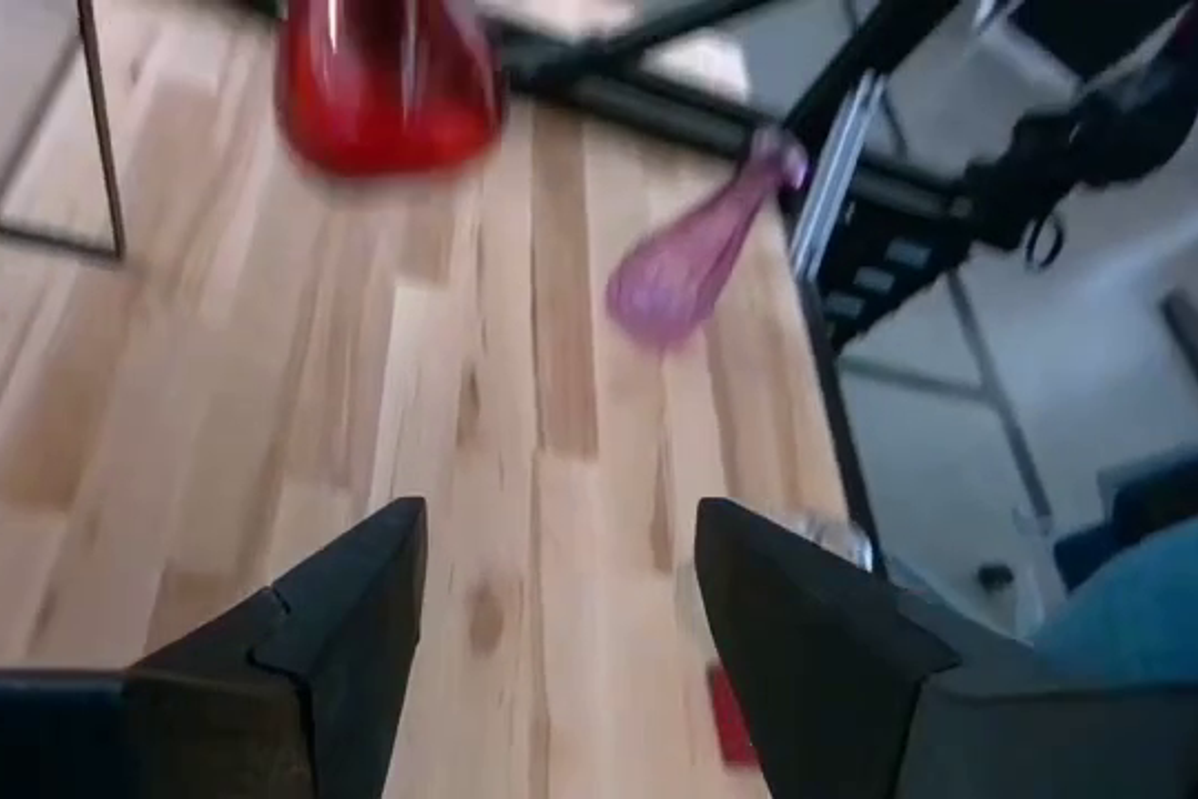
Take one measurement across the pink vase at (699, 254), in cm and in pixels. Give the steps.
True size ≈ 15.3 cm
Endpoints: (626, 328), (801, 152)
Size in pixels = sqrt((801 - 626)^2 + (328 - 152)^2) = 248 px
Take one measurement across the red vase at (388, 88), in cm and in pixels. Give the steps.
True size ≈ 6.0 cm
Endpoints: (278, 88), (502, 88)
Size in pixels = 502 - 278 = 224 px
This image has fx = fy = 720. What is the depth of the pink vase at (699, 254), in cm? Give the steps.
Depth = focal length * true size / size in pixels = 720 * 15.3 / 248 = 44.4 cm
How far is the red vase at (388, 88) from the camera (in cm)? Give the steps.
Depth = focal length * true size / size in pixels = 720 * 6.0 / 224 = 19.3 cm
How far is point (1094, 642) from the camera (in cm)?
64.3
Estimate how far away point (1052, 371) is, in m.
2.166
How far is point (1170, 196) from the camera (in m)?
3.196
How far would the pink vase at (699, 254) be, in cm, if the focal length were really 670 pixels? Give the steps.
Depth = focal length * true size / size in pixels = 670 * 15.3 / 248 = 41.3 cm
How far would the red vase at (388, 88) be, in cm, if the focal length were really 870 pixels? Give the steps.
Depth = focal length * true size / size in pixels = 870 * 6.0 / 224 = 23.3 cm
